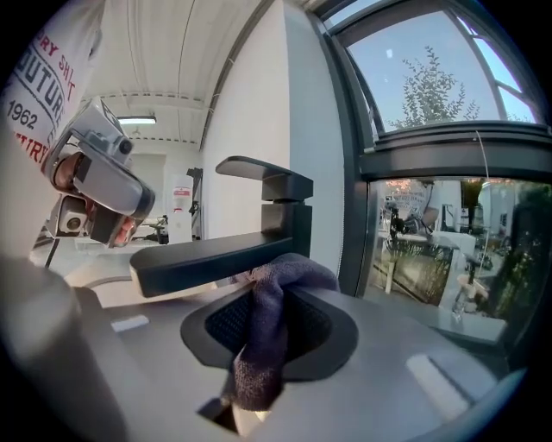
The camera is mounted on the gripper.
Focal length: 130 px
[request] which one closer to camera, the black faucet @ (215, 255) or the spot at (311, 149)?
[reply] the black faucet @ (215, 255)
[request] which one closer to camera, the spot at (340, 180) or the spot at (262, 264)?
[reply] the spot at (262, 264)
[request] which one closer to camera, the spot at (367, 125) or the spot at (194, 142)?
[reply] the spot at (367, 125)
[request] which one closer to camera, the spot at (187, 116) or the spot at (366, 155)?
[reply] the spot at (366, 155)
